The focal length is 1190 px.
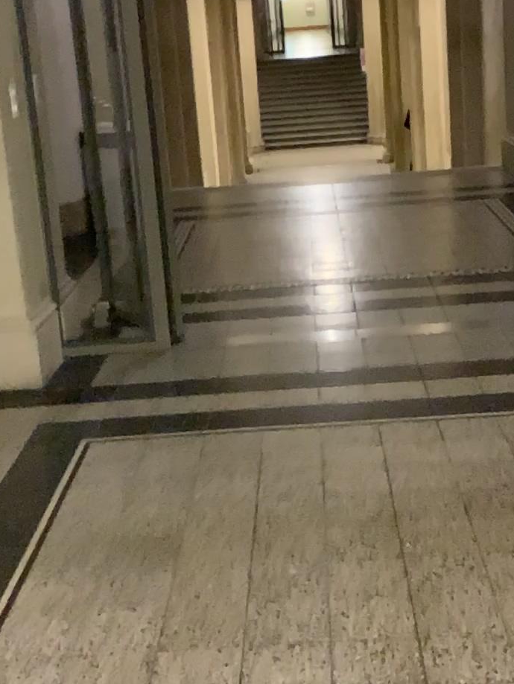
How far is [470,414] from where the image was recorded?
4.15 meters

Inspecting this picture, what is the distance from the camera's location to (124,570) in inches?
126

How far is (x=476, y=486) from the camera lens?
3552mm

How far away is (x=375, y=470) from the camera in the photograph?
3.74 m

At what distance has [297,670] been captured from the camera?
2671 millimetres

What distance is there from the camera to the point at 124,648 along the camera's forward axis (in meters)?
2.82

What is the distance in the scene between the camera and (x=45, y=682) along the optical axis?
8.89ft

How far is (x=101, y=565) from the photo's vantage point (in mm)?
3250

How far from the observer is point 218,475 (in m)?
3.80

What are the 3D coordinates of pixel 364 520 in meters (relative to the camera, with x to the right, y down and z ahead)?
(0.30, 0.50, 3.39)
